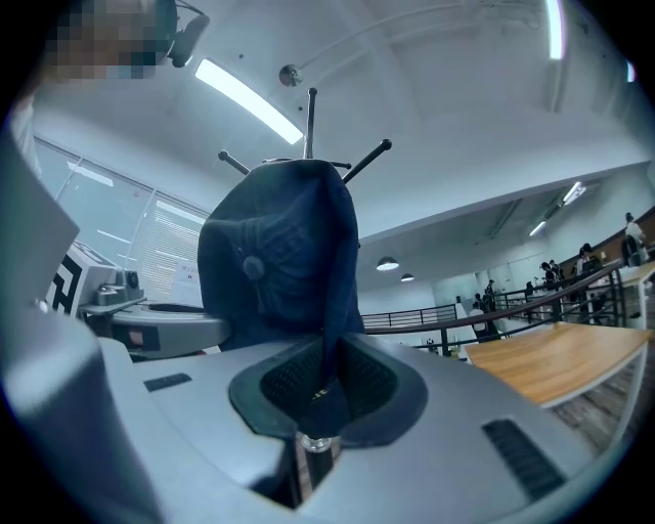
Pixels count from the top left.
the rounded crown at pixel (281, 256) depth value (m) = 0.109
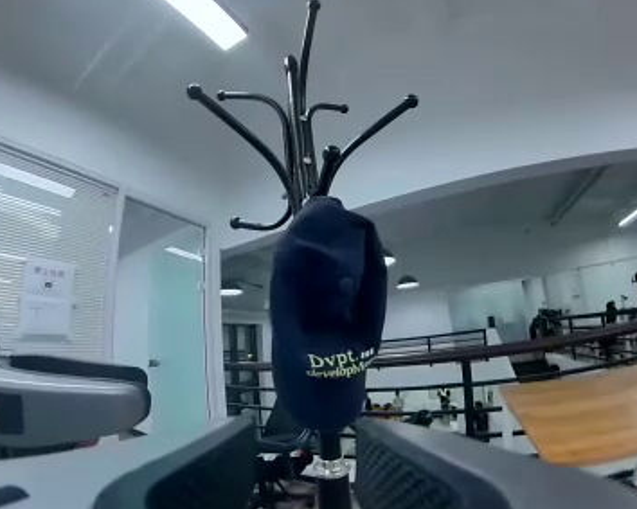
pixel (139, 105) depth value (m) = 2.044
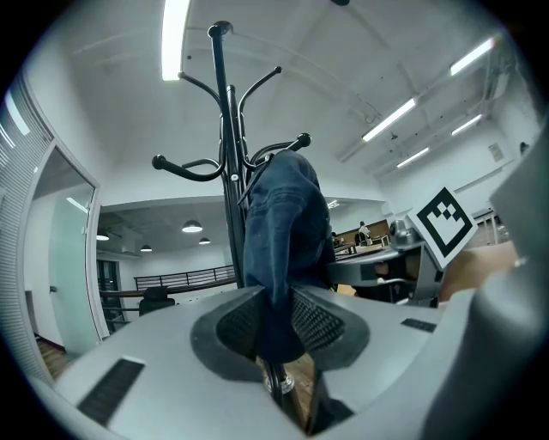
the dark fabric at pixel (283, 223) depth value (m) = 0.102
